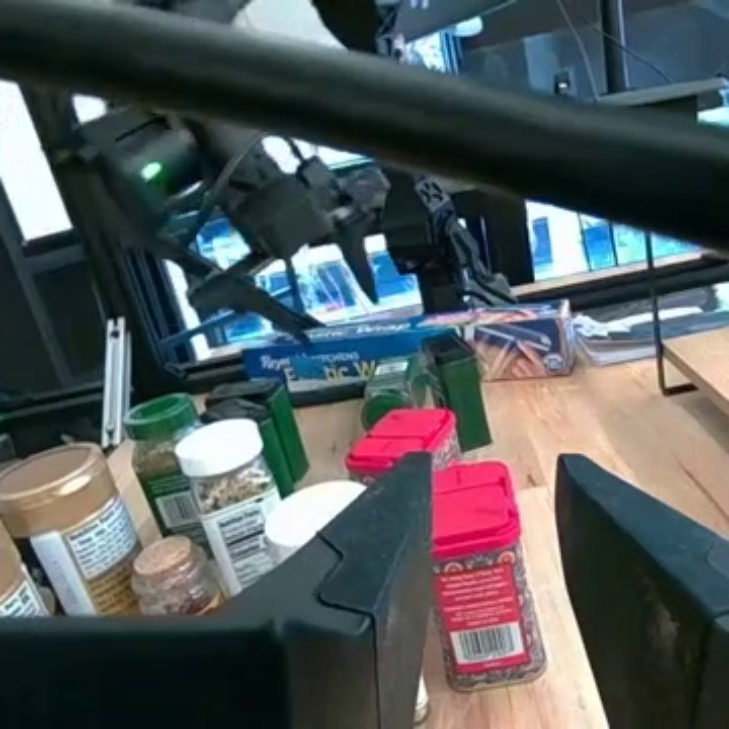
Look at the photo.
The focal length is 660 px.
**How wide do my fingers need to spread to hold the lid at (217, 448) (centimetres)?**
4.4 cm

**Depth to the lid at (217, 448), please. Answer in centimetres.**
34.3 cm

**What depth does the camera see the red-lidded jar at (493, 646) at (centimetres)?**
28.7 cm

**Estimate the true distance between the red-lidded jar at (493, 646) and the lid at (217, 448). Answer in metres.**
0.170 m

